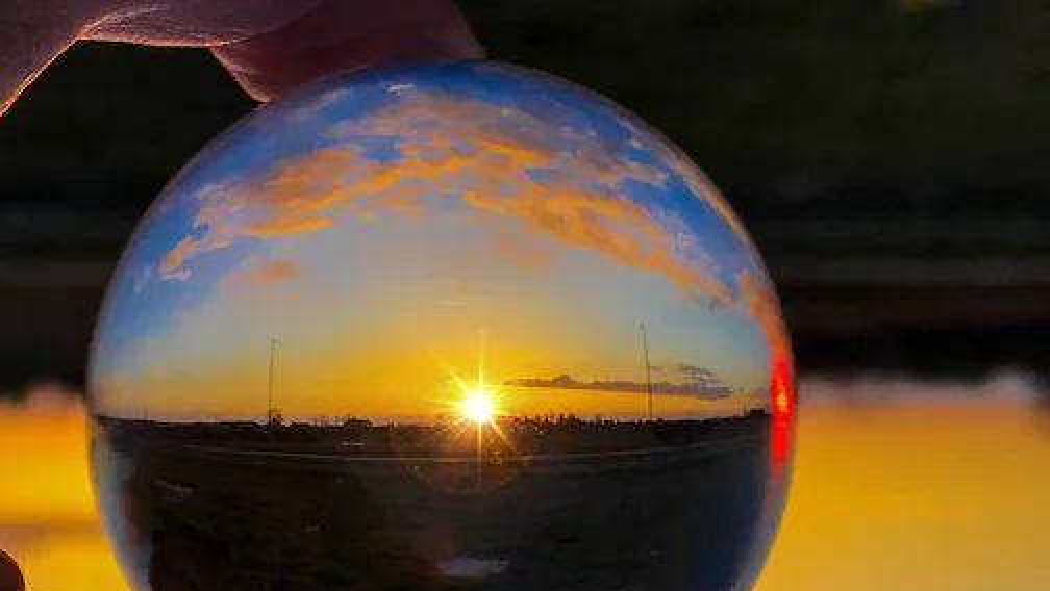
**Question:** Roughly how far is point [623, 192] from the crystal ball at [438, 400] in the actual scene? Report lengths in cm. Digits only.
**Answer:** 3

**Question:** Roughly how far is point [582, 369] from point [432, 487] in the actual scene? Report lengths in cm. Digits only.
**Answer:** 2

**Question:** Camera-to-crystal ball range? Report lengths in cm. Digits only.
**Answer:** 23

**Question:** i need the depth for point [623, 192]
Report lengths in cm. Digits only.
**Answer:** 25

**Question:** What's the depth of point [432, 487] in this frame? Report lengths in cm. Digits only.
**Answer:** 24

